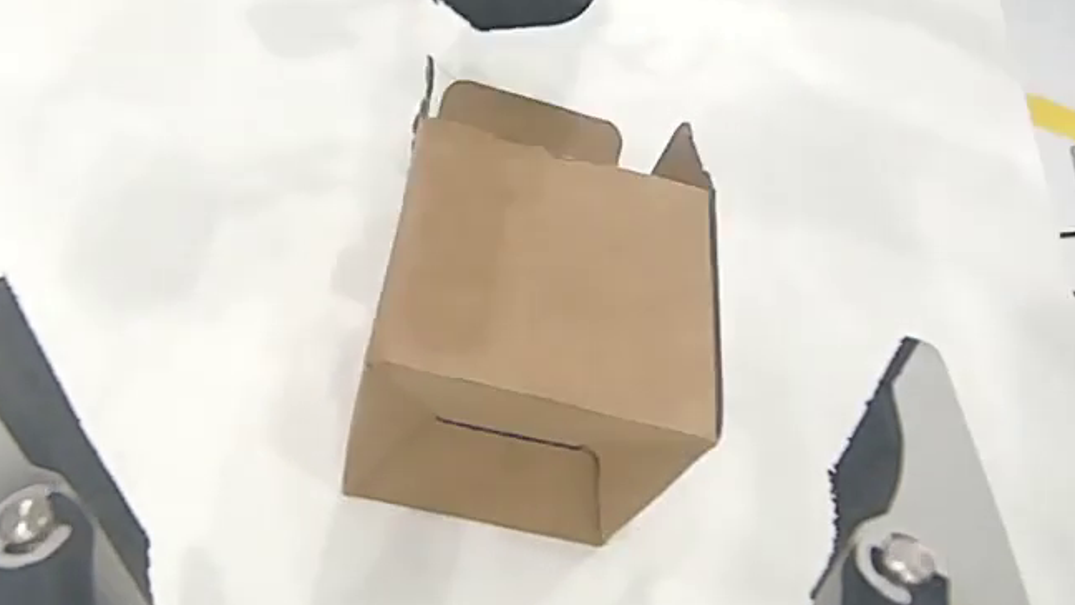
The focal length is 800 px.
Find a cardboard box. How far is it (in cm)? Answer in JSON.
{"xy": [541, 380], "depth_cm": 17.8}
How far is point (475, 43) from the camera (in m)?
0.364
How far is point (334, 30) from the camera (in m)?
0.350
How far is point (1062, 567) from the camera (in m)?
0.273
